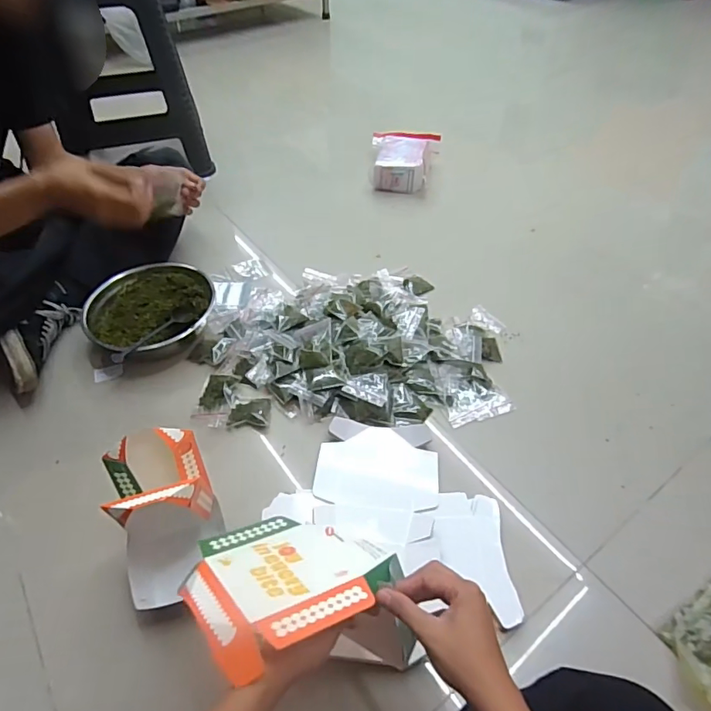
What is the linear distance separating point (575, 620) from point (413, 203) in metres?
1.02

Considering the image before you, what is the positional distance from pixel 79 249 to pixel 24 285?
16.6 cm

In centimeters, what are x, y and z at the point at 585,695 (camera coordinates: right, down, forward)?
(18.4, 27.2, 38.8)

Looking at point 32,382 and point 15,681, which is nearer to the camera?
point 15,681

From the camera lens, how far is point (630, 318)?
2.856 feet

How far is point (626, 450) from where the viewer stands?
2.446 ft

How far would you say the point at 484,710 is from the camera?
0.36 m

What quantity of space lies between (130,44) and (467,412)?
1.97m

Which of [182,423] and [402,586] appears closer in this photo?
[402,586]

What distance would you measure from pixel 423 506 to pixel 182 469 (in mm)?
326

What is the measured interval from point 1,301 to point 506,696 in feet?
2.84

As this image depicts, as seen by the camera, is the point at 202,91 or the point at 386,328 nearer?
the point at 386,328

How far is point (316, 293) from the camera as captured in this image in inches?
36.22

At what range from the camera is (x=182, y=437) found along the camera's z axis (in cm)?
60.3

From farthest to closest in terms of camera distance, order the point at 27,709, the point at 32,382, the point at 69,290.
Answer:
the point at 69,290
the point at 32,382
the point at 27,709

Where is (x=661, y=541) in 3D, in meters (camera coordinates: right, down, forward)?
(0.408, 0.247, 0.646)

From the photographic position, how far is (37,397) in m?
0.83

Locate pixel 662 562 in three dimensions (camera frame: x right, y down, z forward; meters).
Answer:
(0.398, 0.268, 0.628)

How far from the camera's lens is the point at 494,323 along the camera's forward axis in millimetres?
939

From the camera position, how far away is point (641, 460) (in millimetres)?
740

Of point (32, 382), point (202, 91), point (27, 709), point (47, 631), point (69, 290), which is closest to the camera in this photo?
point (27, 709)

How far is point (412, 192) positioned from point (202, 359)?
28.68 inches

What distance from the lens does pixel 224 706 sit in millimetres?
350
